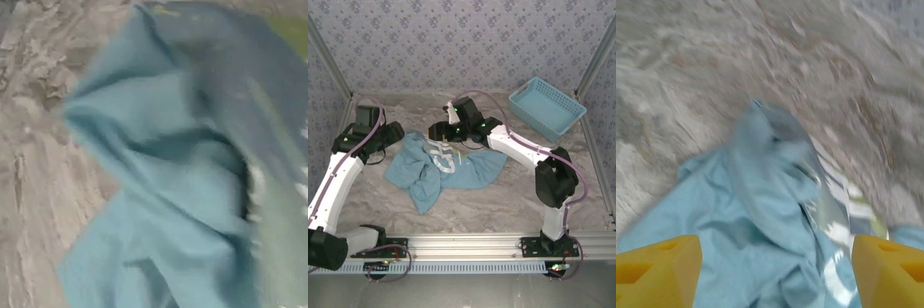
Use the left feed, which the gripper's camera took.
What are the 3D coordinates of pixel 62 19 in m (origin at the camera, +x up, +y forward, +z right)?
(0.116, 0.464, -0.080)

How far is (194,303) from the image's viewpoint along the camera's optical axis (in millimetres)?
217

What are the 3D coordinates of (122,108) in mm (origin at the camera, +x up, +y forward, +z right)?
(17, 205, -12)

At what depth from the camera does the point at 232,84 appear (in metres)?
0.210

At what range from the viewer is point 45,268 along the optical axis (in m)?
0.402

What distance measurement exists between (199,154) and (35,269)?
0.826 ft

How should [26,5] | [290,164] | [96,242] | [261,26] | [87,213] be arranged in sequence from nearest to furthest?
1. [290,164]
2. [261,26]
3. [96,242]
4. [87,213]
5. [26,5]

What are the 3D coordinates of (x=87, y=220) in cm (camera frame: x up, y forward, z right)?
(-4.9, 38.3, -4.9)

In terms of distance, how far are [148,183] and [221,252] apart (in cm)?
4.1

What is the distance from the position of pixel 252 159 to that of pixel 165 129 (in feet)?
0.114

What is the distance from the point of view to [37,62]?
47.4 cm

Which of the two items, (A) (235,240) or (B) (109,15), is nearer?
(A) (235,240)

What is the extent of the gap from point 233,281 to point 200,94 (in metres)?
0.075

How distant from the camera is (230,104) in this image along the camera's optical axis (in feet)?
0.673

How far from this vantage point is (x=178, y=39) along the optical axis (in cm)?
23.2

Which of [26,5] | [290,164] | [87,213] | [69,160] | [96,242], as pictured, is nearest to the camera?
[290,164]

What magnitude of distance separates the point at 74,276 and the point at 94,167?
0.272ft

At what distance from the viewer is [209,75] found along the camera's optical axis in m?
0.213

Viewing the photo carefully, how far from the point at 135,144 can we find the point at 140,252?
127 mm

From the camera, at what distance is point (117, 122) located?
204 mm

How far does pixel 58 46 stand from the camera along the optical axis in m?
0.458

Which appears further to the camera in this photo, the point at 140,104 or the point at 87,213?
the point at 87,213
